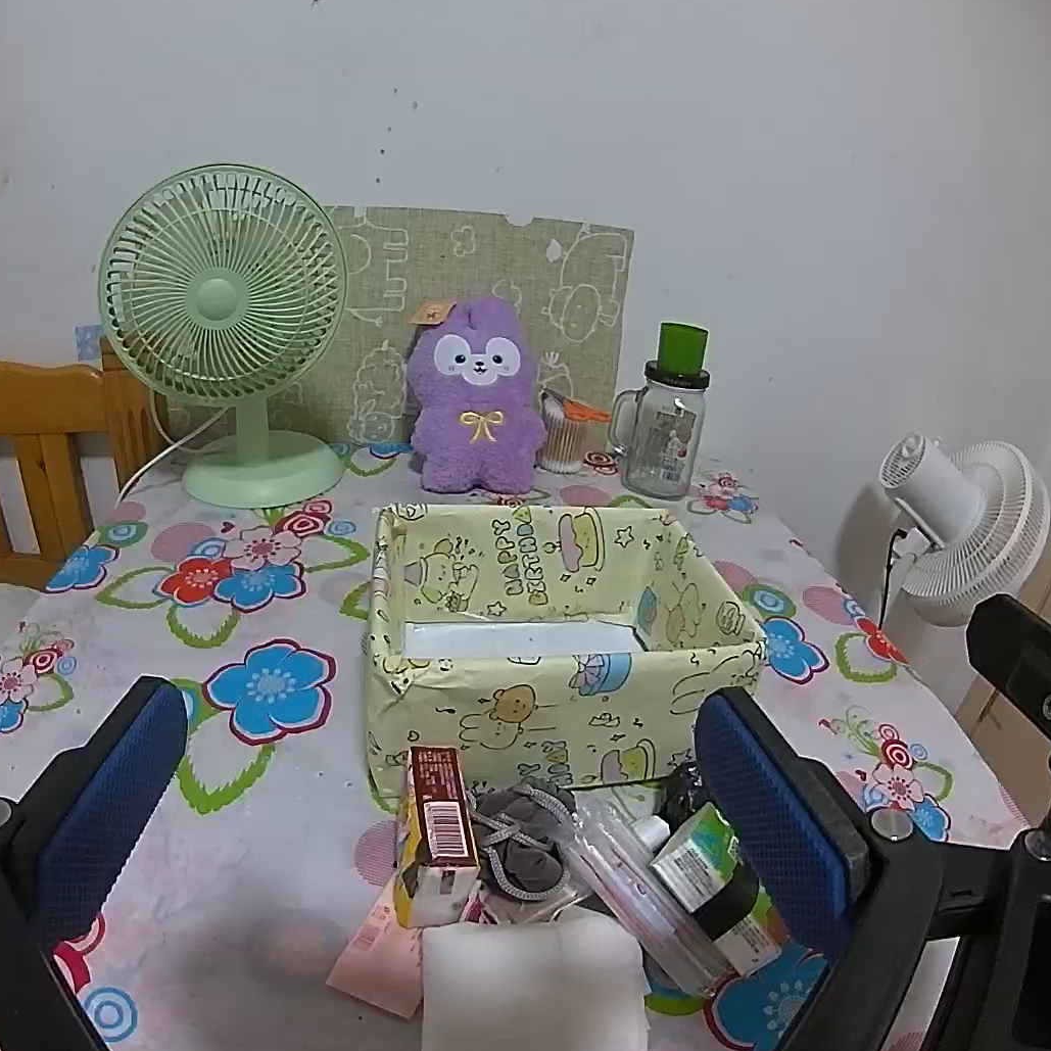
> Should the operator aim the camera further left or right to frame the green desk fan in the middle?
Left
> Measuring horizontal pixel position from the image's left edge, is the purple plush toy nearer to that edge than the green lid?
Yes
> If a grayscale depth render shows close things white and distant things black, which would be blacker, the white sponge or the green desk fan?
The green desk fan
> If the green desk fan tows the green lid behind it, which way is the pair heading in the image, left or right?
Left
> If the camera faces along -z, as in OpenGL, which would have the smaller z coordinate, the purple plush toy or the white sponge?
The purple plush toy
